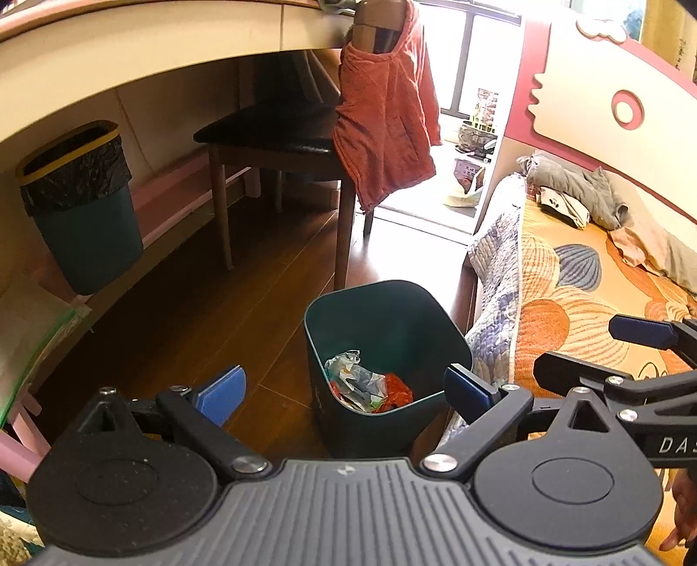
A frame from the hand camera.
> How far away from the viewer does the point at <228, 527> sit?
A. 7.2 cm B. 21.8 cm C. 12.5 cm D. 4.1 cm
D
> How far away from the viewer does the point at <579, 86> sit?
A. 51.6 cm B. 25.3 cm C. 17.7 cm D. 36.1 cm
A
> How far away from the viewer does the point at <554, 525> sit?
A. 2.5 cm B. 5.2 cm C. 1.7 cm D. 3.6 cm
D
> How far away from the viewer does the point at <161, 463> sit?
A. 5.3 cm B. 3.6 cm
A
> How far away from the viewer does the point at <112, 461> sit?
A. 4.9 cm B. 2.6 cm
A
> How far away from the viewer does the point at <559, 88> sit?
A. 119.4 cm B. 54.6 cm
B
